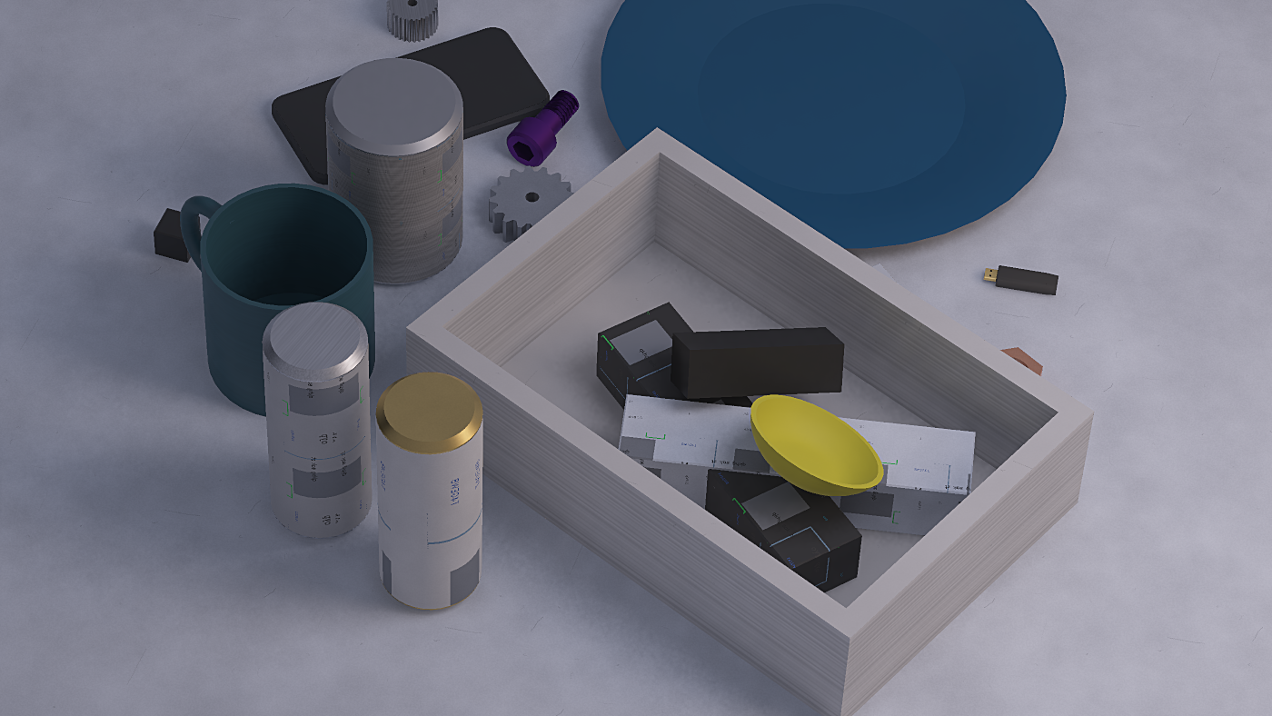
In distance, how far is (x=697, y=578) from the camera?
2059mm

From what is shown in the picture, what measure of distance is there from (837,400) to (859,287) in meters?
0.071

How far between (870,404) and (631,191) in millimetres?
175

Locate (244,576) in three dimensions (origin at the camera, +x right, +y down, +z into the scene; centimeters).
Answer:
(-20.3, 11.3, 209.9)

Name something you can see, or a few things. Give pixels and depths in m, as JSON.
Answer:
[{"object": "can", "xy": [400, 163], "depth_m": 2.159}, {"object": "mug", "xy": [274, 268], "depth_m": 2.208}]

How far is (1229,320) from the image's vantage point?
88.18 inches

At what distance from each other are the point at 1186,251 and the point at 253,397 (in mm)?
531

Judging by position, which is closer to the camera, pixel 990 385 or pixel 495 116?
pixel 990 385

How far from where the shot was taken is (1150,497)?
215.4cm

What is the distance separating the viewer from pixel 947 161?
2.305 meters

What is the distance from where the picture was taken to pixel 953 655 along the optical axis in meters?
2.081

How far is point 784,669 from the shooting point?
2052 mm

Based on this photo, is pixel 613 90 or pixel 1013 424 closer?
pixel 1013 424

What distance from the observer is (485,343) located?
7.106 feet

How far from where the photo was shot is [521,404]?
6.836 ft

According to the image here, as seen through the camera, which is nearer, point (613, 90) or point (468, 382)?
point (468, 382)

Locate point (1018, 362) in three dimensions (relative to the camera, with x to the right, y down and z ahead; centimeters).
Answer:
(20.0, 0.2, 211.4)

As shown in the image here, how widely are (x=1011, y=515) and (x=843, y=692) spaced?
0.136 metres
